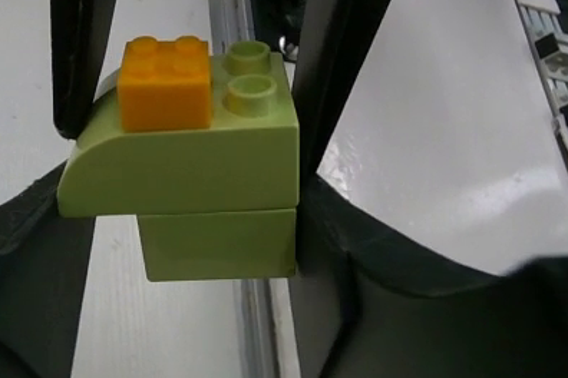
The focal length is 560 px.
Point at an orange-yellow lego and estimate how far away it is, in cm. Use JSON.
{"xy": [165, 76], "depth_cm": 10.1}
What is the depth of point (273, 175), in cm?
10.8
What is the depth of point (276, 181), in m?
0.109
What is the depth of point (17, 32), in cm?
44.7
